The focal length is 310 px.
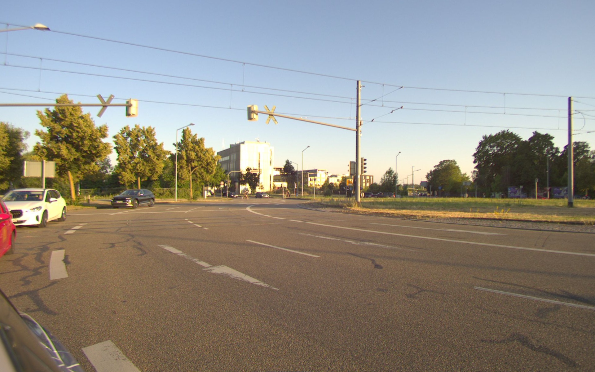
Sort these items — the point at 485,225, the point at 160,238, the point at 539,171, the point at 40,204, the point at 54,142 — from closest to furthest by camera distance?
the point at 160,238
the point at 485,225
the point at 40,204
the point at 54,142
the point at 539,171

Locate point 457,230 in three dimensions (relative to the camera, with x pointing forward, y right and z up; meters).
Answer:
(10.54, 5.62, -1.51)

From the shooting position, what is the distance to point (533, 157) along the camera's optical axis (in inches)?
2760

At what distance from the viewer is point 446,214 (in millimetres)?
16748

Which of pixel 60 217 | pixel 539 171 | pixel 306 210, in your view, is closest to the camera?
pixel 60 217

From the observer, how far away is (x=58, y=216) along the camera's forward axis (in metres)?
14.4

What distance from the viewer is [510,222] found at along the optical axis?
1250cm

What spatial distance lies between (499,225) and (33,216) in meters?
17.9

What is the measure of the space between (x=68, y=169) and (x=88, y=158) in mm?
2573

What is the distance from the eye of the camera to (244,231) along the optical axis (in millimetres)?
10670

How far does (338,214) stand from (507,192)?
76520mm

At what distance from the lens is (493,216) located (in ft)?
50.4

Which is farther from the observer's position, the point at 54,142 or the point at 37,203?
the point at 54,142

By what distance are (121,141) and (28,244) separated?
3160 cm

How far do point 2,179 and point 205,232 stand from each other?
94.1 ft

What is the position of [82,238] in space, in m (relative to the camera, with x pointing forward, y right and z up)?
(9.49, -6.45, -1.61)

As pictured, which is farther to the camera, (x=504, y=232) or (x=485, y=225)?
(x=485, y=225)

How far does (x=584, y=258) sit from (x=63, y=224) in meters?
18.1

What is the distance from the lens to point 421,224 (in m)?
12.3

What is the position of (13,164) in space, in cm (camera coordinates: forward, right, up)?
(2991, -2699, 191)

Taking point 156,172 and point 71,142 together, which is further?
point 156,172

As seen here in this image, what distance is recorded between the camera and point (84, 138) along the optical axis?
25.7 m

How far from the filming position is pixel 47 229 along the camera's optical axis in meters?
11.9
